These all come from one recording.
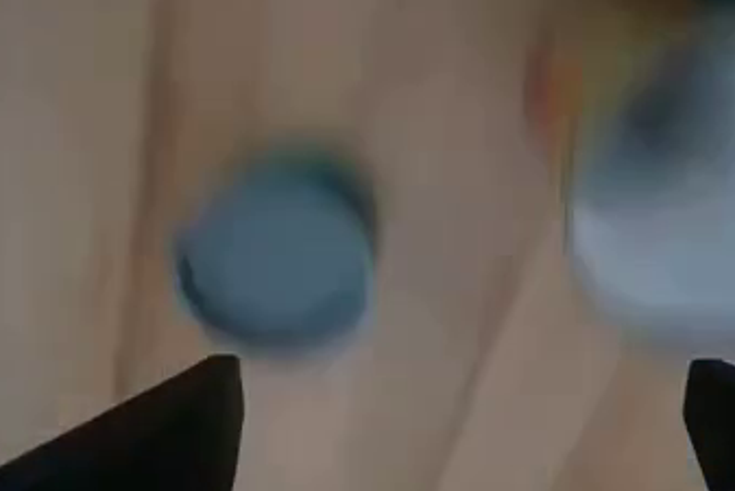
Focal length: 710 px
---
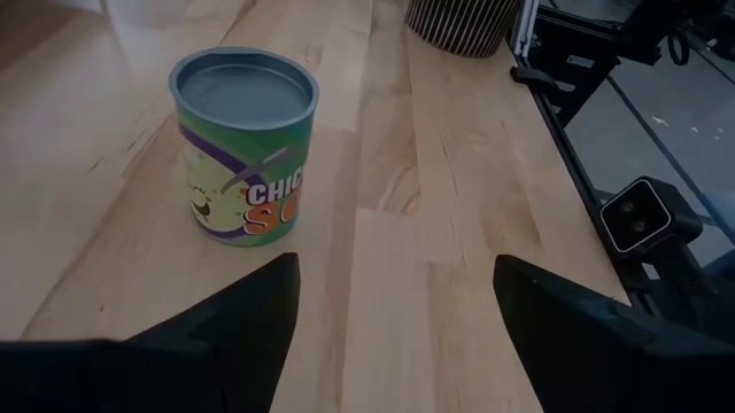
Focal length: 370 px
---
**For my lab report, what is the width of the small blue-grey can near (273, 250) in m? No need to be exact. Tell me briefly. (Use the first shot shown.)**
Looks like 0.06 meters.

